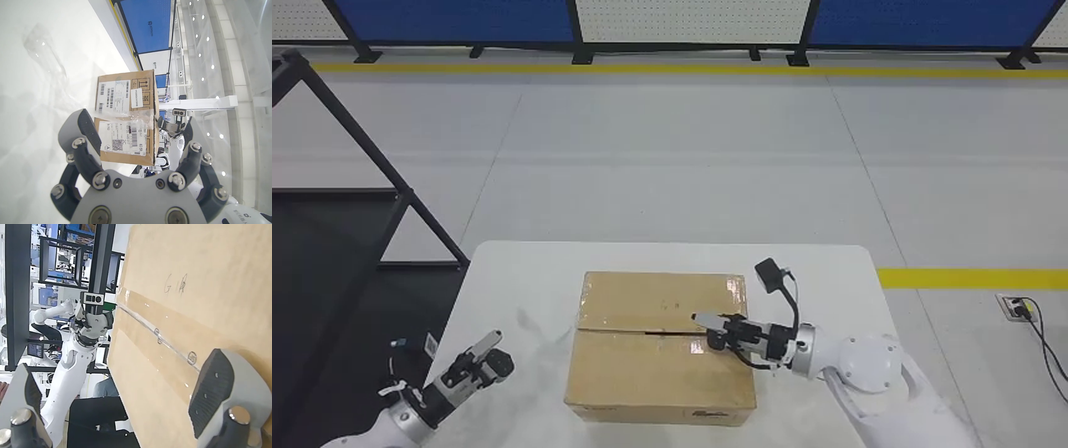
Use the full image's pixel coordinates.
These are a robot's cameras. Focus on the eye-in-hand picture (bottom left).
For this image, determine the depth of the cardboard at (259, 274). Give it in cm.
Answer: 9.4 centimetres from the camera.
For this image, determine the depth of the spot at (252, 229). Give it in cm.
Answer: 9.9 centimetres from the camera.
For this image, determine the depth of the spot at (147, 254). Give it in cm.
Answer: 22.9 centimetres from the camera.
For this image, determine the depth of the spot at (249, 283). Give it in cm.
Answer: 9.9 centimetres from the camera.
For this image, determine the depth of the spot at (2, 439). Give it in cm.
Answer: 7.0 centimetres from the camera.
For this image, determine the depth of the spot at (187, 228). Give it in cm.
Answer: 15.3 centimetres from the camera.
